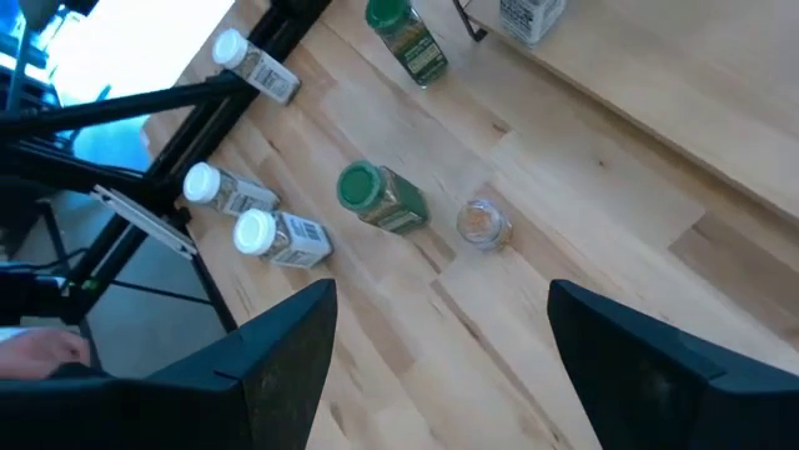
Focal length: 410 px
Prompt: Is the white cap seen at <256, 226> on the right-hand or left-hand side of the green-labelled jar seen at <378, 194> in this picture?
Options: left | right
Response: left

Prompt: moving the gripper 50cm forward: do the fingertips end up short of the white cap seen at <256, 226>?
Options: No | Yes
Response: No

